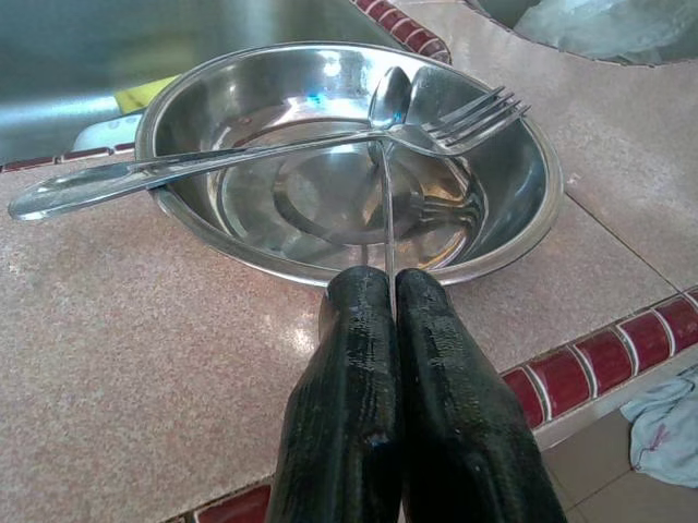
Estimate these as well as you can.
[request] Depth estimate for the spoon at (387, 121), please.
A. 435 mm
B. 895 mm
C. 211 mm
D. 1843 mm
[reply] C.
[request] How far is the spot at (604, 337) from where the picture was taken?
A. 91 mm
B. 57 mm
C. 147 mm
D. 237 mm
[reply] C.
[request] Estimate how far from the lens the fork at (274, 153) is.
A. 249 mm
B. 354 mm
C. 176 mm
D. 503 mm
[reply] C.
[request] I'd like the distance from the camera to the spot at (46, 207).
A. 590 mm
B. 131 mm
C. 62 mm
D. 278 mm
[reply] B.
[request] What distance separates the spot at (256, 325) from the camera?
A. 137 mm
B. 212 mm
[reply] A.
[request] Find the distance between the spot at (35, 173) and the camera.
A. 276 mm
B. 171 mm
[reply] B.
